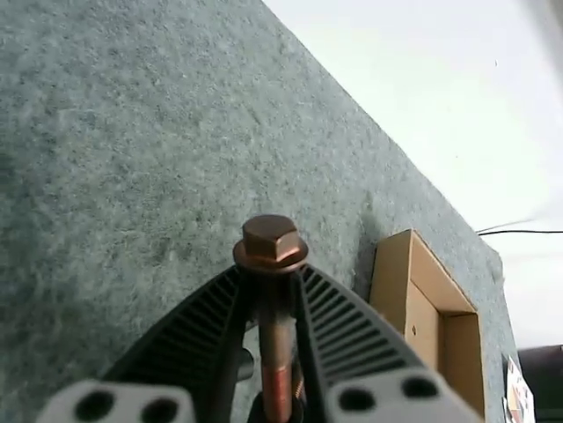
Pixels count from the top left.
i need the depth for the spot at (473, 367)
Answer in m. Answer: Around 0.410 m.
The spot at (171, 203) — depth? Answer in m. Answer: About 0.239 m from the camera.
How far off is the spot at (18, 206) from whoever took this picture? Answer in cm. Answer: Looks like 17.8 cm.
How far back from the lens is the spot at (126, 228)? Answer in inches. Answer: That's 8.3 in.
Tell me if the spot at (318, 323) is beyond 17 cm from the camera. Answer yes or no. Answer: No
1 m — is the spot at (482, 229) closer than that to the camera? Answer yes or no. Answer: Yes
